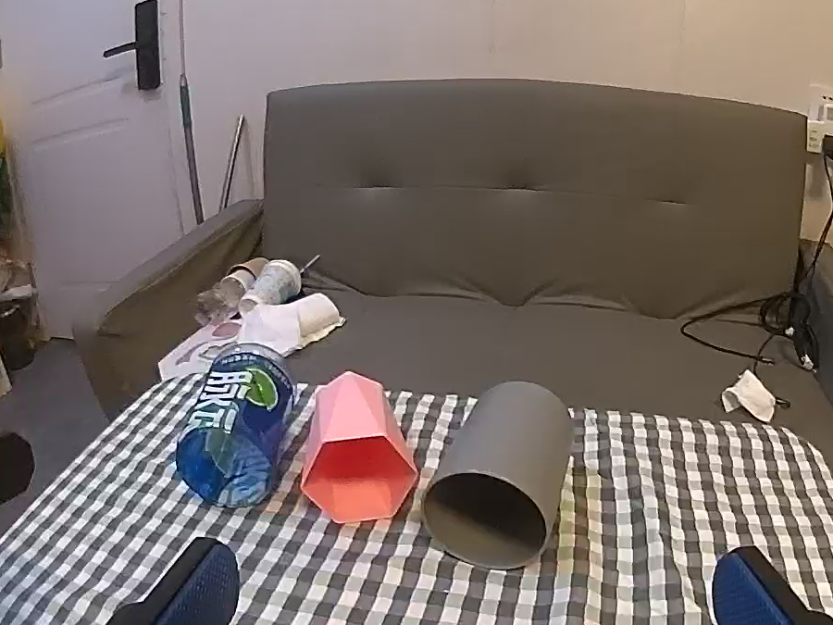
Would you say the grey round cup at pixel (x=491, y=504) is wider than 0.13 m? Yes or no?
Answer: No
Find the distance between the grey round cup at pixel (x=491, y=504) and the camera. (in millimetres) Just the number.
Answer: 346
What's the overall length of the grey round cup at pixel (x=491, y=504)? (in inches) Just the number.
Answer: 4.6
